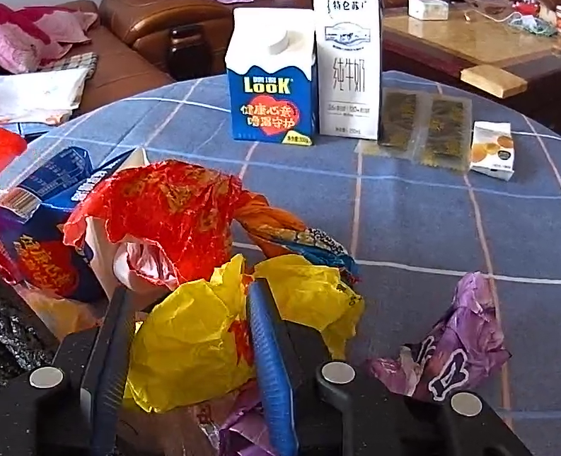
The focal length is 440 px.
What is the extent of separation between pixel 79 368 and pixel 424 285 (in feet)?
0.70

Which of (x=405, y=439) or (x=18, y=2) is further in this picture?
(x=18, y=2)

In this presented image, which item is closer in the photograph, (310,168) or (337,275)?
(337,275)

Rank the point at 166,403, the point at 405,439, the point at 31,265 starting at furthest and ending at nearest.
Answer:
the point at 31,265, the point at 166,403, the point at 405,439

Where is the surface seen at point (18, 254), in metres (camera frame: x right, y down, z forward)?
(-0.135, 0.016, 0.198)

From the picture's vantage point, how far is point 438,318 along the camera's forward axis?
9.09 inches

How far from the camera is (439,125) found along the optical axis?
0.39 metres

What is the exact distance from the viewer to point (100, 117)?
0.41 metres

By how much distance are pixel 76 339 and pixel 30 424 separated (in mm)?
31

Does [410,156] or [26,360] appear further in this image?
[410,156]

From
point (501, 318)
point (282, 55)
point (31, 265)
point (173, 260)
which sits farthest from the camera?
point (282, 55)

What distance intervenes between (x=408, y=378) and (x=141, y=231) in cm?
11.6

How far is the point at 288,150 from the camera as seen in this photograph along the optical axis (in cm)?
37.4

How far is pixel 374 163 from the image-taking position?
1.162 feet

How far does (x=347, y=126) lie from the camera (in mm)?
382

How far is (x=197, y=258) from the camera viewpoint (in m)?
0.16

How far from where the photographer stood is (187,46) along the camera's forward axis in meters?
1.78

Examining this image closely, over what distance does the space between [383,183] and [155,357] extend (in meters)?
0.26

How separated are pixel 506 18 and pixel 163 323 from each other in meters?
1.99

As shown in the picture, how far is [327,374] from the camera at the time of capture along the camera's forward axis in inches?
3.25

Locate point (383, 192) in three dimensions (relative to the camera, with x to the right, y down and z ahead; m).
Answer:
(0.078, -0.025, 0.322)

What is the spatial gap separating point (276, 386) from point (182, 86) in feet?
1.46

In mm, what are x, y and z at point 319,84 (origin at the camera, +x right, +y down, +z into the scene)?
(37, -123, 367)
